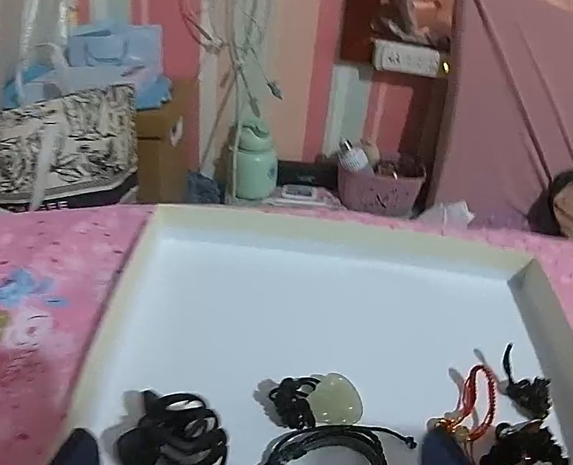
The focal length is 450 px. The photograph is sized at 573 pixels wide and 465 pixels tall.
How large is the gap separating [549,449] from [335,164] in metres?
0.900

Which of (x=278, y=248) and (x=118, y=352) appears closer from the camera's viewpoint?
(x=118, y=352)

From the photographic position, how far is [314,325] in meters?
0.307

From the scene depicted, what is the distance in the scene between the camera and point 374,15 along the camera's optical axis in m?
0.890

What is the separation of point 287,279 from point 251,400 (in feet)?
0.365

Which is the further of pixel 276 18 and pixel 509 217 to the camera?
pixel 509 217

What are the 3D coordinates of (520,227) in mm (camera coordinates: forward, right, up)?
(956, 538, 31)

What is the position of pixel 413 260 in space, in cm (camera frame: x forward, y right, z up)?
(36.9, 10.6, -2.1)

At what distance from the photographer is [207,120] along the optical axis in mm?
1002

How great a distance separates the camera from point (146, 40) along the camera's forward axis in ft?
2.777

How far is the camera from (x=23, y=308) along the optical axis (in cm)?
27.7

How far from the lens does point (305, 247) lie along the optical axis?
0.365m

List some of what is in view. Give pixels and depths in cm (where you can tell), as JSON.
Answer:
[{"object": "shallow white tray", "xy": [318, 293], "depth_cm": 33.4}, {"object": "black beaded bracelet", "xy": [527, 460]}, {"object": "red cord charm", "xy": [474, 399]}, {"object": "black cord", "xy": [296, 403]}]

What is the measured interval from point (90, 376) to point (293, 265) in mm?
181

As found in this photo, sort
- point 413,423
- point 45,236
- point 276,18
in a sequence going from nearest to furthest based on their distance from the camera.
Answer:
1. point 413,423
2. point 45,236
3. point 276,18

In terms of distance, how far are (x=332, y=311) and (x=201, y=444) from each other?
0.151 meters

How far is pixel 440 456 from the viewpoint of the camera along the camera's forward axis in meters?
0.093

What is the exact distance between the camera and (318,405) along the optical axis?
241mm
